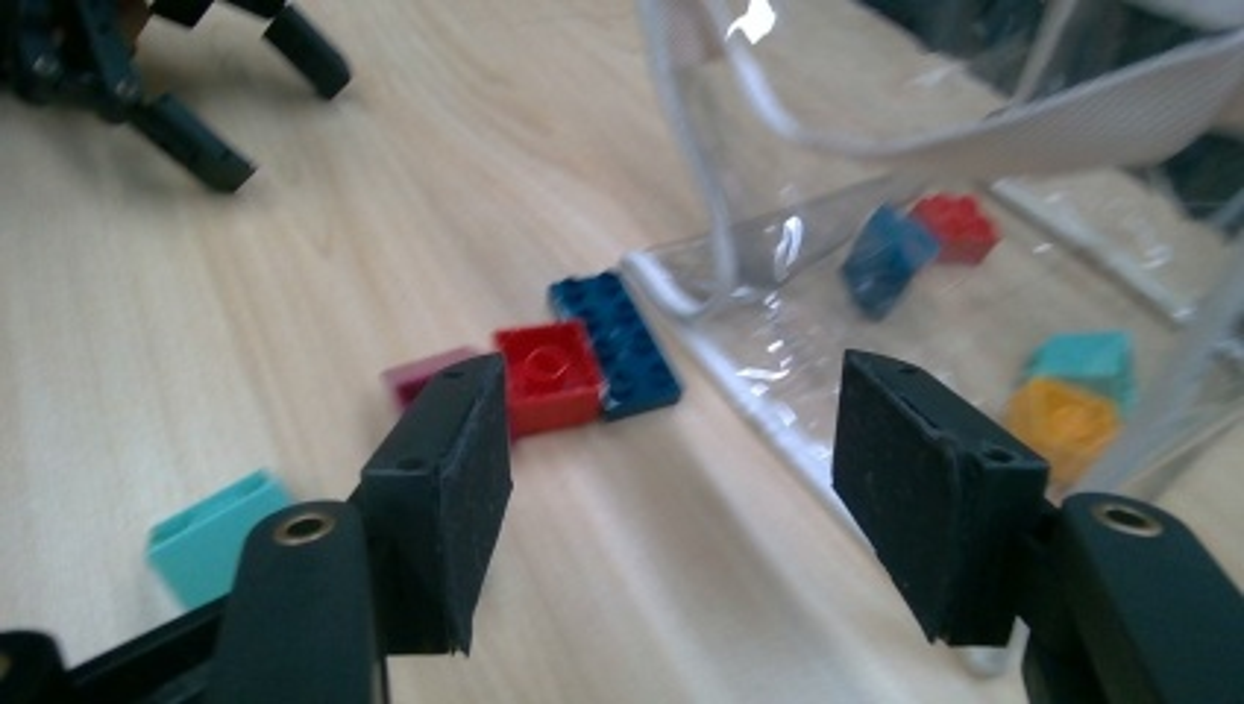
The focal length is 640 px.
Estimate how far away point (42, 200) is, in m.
0.253
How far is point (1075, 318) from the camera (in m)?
0.313
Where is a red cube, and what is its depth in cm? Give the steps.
Pixel: (555, 382)
Edges: (542, 325), (561, 426)
Size in pixels = sqrt((561 - 542)^2 + (426 - 325)^2) = 103 px
Real size ≈ 3.6 cm
Depth = focal length * real size / size in pixels = 640 * 3.6 / 103 = 22.4 cm
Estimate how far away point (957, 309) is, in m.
0.302
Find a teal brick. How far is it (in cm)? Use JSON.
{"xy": [195, 541], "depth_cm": 15.6}
